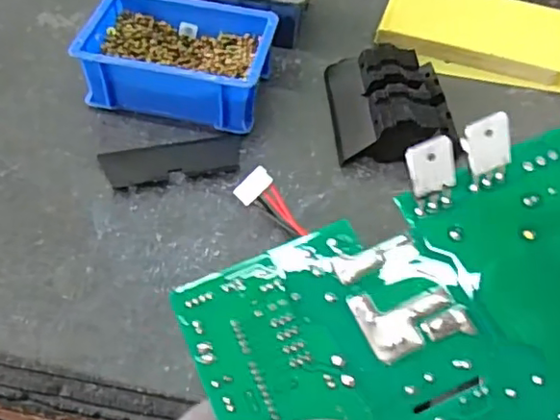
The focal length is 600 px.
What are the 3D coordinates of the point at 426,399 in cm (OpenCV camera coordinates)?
(4.5, 5.9, 18.9)

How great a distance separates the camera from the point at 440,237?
0.705ft

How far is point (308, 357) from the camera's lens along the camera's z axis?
19.5cm

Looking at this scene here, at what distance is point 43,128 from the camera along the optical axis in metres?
0.473

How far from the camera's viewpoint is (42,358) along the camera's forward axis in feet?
1.151

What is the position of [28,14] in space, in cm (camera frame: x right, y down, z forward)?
(-24.5, -19.0, 57.5)

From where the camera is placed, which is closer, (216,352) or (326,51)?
(216,352)

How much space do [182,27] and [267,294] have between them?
37.2 centimetres

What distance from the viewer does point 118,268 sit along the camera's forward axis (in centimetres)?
39.5

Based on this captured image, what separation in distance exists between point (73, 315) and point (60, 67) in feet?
0.847

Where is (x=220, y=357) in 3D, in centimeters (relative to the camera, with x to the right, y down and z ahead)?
(-1.9, 4.8, 19.5)

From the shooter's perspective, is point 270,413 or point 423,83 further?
point 423,83

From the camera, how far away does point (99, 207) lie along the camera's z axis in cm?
42.6

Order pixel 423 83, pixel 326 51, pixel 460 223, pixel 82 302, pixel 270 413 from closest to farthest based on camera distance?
pixel 270 413 → pixel 460 223 → pixel 82 302 → pixel 423 83 → pixel 326 51

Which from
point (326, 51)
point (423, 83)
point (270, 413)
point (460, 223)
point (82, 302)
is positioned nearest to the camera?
point (270, 413)

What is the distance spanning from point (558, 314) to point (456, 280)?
0.033 meters

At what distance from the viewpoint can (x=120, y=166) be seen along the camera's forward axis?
0.453 meters

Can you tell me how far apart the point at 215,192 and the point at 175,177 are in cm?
3.3

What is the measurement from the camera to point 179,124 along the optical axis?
1.613ft

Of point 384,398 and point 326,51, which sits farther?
point 326,51

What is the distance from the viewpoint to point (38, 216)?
0.414 m

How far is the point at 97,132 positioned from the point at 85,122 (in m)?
0.015
